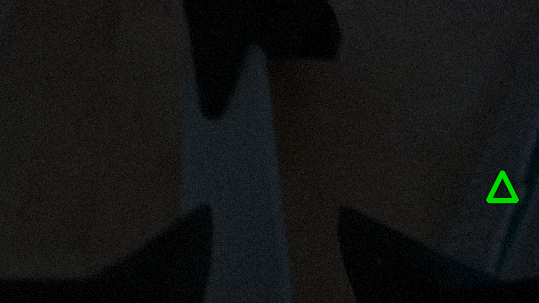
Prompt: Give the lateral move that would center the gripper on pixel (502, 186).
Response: Right: 150 mm

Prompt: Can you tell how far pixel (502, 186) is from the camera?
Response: 185 mm

